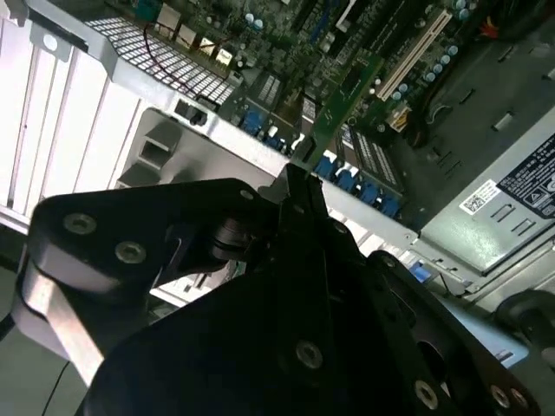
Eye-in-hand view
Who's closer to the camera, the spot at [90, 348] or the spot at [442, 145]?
spot at [90, 348]
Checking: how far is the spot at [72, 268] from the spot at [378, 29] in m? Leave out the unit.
0.321
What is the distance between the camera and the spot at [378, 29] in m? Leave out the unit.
0.305
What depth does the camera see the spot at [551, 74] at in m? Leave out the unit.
0.202
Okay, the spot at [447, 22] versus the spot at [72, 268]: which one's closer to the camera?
spot at [72, 268]
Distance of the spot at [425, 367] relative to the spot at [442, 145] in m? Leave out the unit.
0.238
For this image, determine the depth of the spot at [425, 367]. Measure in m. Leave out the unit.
0.072
